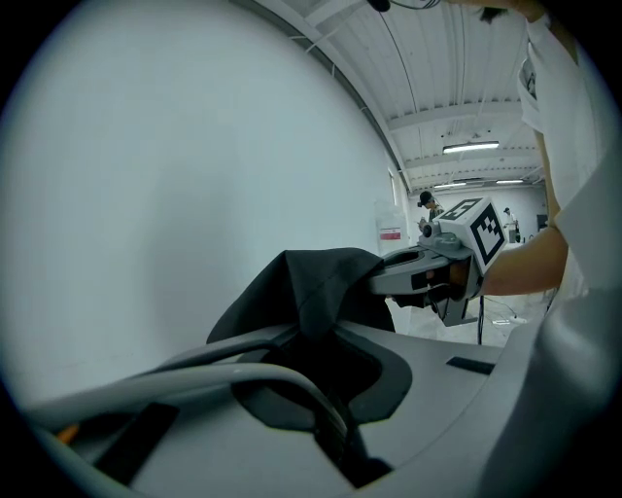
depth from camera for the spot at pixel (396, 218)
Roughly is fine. Approx. 115 cm.
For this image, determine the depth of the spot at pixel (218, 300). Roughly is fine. Approx. 32 cm.
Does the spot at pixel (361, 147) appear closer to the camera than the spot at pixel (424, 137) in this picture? Yep.
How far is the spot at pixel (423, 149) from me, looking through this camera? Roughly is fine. Approx. 245 cm.
